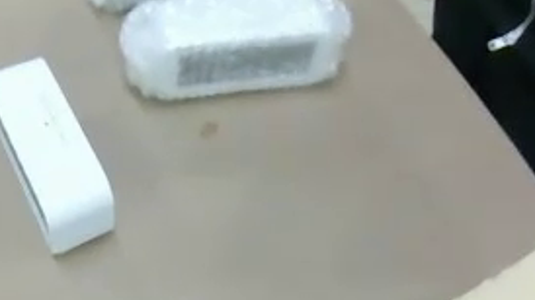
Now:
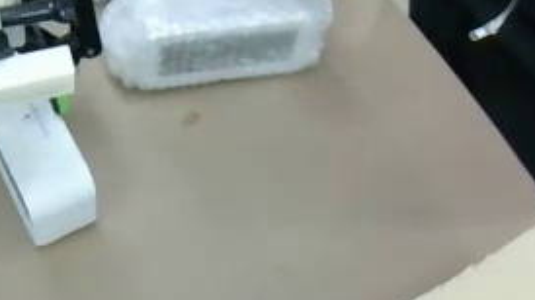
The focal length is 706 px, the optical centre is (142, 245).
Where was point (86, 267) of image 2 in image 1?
[102, 276]
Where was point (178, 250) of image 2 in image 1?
[194, 260]
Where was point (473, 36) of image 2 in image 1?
[492, 46]
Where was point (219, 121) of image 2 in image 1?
[237, 132]
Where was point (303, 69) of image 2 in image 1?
[322, 81]
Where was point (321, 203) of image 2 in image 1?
[337, 215]
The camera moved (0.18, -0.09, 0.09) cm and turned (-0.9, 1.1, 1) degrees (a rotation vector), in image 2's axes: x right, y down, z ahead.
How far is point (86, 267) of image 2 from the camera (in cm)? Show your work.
In image 1: (102, 276)
Lens distortion: small
Corrected for the turn = (102, 276) rotated by (0.9, -1.1, -1) degrees = (89, 266)
Shift in x = 89 − 86 = 3 px, too small to triangulate
Depth by eye ≈ 50.2 cm
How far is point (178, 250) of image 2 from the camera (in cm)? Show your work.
In image 1: (194, 260)
Lens distortion: small
Corrected for the turn = (194, 260) rotated by (0.9, -1.1, -1) degrees = (181, 248)
Shift in x = 181 − 178 = 3 px, too small to triangulate
Depth by eye ≈ 50.9 cm
